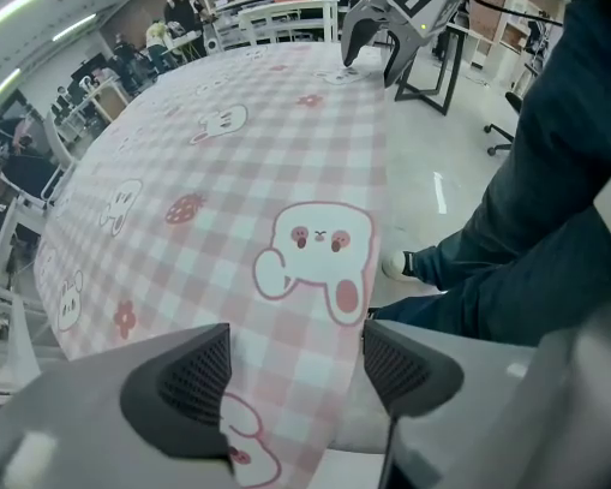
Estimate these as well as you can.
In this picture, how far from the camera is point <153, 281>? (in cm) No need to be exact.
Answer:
Approx. 13 centimeters.
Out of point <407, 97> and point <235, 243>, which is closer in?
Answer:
Point <235, 243>.
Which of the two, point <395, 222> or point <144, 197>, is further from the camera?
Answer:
Point <395, 222>.
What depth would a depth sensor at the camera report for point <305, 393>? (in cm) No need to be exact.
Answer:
Approx. 9 centimeters.
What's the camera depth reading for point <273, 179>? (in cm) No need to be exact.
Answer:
Approx. 15 centimeters.
